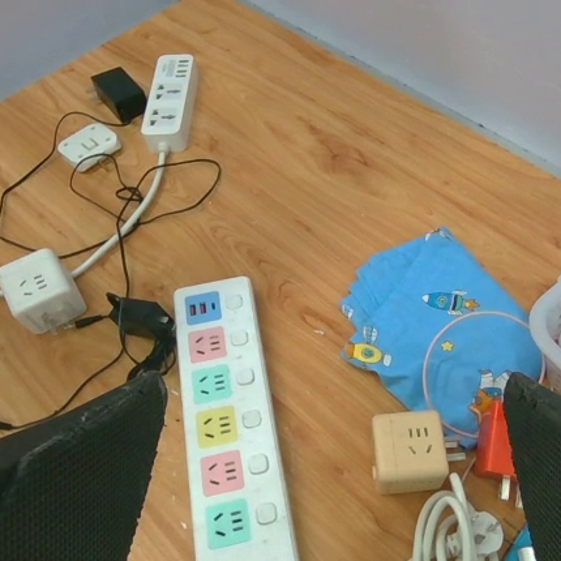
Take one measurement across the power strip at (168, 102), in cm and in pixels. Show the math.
Actual size: about 5.9 cm
Opposite edges: (148, 99), (192, 106)
Size in the image = sqrt((192 - 148)^2 + (106 - 99)^2) = 45 px
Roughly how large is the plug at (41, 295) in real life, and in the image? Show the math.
Actual size: about 7.4 cm
Opposite edges: (23, 257), (57, 326)
Size in the image = sqrt((57 - 23)^2 + (326 - 257)^2) = 77 px
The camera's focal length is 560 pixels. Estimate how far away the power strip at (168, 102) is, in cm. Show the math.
Depth = focal length * actual size / size in the image = 560 * 5.9 / 45 = 73.4 cm
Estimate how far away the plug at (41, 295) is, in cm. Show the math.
Depth = focal length * actual size / size in the image = 560 * 7.4 / 77 = 53.8 cm
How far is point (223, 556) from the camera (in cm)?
43.8
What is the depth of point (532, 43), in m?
0.62
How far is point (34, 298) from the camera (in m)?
0.53
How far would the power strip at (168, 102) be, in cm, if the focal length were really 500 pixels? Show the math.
Depth = focal length * actual size / size in the image = 500 * 5.9 / 45 = 65.6 cm
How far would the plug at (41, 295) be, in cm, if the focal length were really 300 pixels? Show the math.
Depth = focal length * actual size / size in the image = 300 * 7.4 / 77 = 28.8 cm
